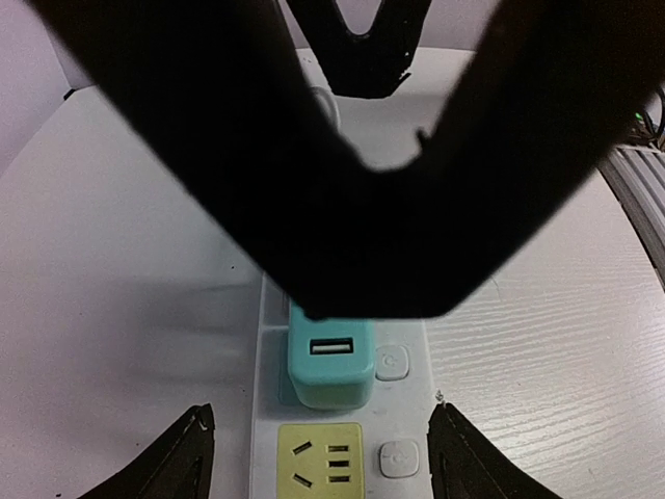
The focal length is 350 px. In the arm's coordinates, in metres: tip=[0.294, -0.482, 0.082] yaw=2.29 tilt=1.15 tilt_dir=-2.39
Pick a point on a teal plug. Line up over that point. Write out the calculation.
Teal plug: at (330, 352)
Where the gripper would land: (330, 445)
Offset right in the picture ≈ 0.004 m
Offset up in the picture ≈ 0.019 m
Picture right, in the arm's axes = (cos(yaw), sin(yaw)) = (cos(2.29), sin(2.29)) = (-0.659, 0.752)
Picture up, in the arm's axes = (-sin(yaw), cos(yaw)) = (-0.752, -0.659)
Move = offset right × picture right + offset up × picture up = 0.004 × (-0.659, 0.752) + 0.019 × (-0.752, -0.659) = (-0.017, -0.010) m
Goal = tip + move = (0.294, -0.482) + (-0.017, -0.010) = (0.277, -0.492) m
Distance to move = √((-0.017)² + (-0.010)²) = 0.01972 m
Lined up to begin with (within 0.02 m)? 0.01972 < 0.02, so yes
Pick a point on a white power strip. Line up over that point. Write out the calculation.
White power strip: at (393, 420)
Where the gripper would land: (330, 445)
Offset right in the picture ≈ 0.025 m
Offset up in the picture ≈ 0.009 m
Picture right, in the arm's axes = (cos(yaw), sin(yaw)) = (cos(2.29), sin(2.29)) = (-0.659, 0.752)
Picture up, in the arm's axes = (-sin(yaw), cos(yaw)) = (-0.752, -0.659)
Move = offset right × picture right + offset up × picture up = 0.025 × (-0.659, 0.752) + 0.009 × (-0.752, -0.659) = (-0.023, 0.013) m
Goal = tip + move = (0.294, -0.482) + (-0.023, 0.013) = (0.271, -0.469) m
Distance to move = √((-0.023)² + 0.013²) = 0.026 m
Lined up to begin with (within 0.02 m)? 0.026 ≥ 0.02, so no
